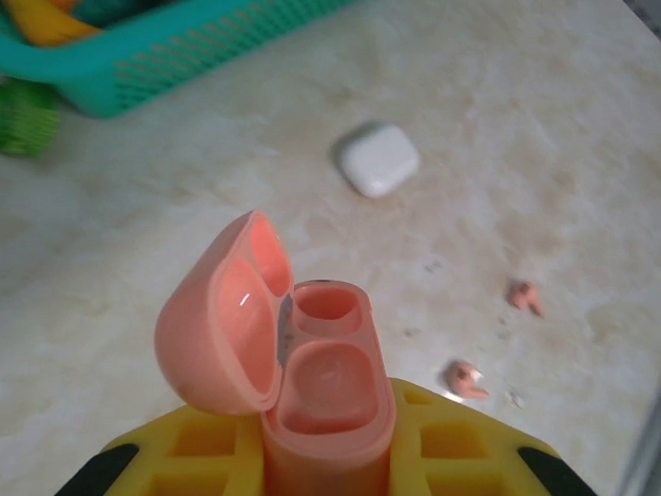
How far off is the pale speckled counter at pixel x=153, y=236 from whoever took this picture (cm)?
26.0
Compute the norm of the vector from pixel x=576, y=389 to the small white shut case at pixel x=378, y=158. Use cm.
23.7
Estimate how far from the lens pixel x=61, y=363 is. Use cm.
22.8
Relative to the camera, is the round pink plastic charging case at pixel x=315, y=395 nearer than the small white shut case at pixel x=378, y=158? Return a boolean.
True
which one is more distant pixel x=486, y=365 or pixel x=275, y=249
pixel x=486, y=365
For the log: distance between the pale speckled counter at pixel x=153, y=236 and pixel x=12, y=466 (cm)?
14.1
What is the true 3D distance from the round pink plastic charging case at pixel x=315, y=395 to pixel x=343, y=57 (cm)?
32.7
